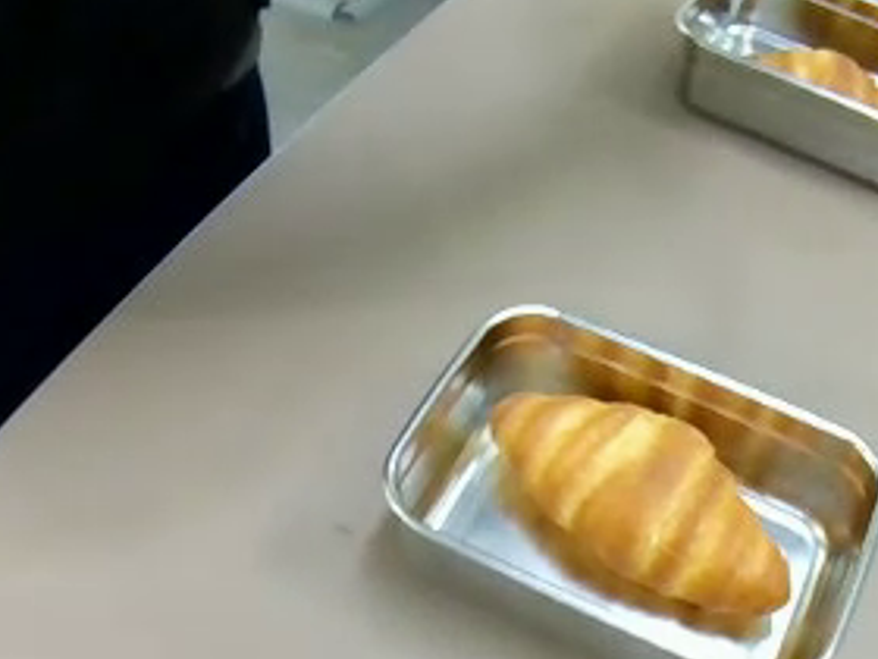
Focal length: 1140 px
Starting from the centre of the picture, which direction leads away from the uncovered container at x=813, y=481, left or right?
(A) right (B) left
(B) left
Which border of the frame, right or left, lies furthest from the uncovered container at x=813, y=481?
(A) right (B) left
(B) left
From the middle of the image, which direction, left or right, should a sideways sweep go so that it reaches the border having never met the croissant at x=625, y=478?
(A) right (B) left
(B) left
